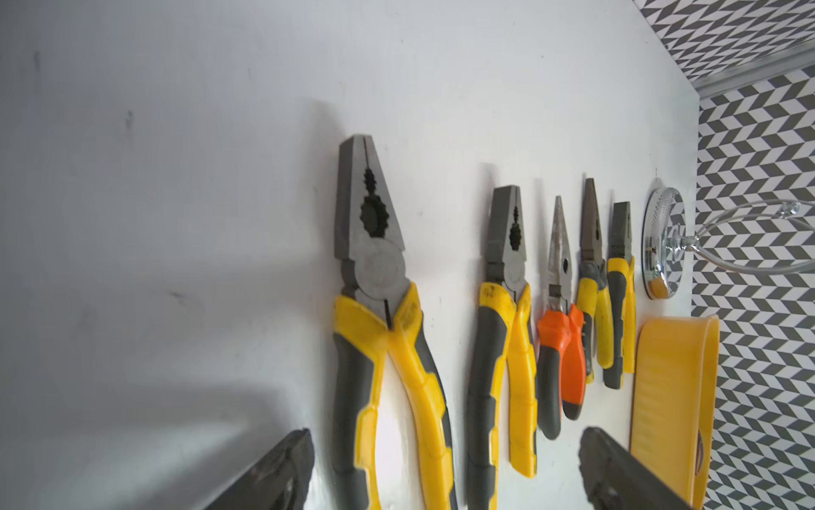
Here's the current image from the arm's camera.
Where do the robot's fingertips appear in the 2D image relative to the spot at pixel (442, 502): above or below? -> Above
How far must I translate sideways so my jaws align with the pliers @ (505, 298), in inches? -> Right by 1.6 inches
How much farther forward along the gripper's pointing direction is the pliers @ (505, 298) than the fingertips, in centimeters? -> 7.1 centimeters
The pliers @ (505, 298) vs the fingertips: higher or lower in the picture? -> Higher
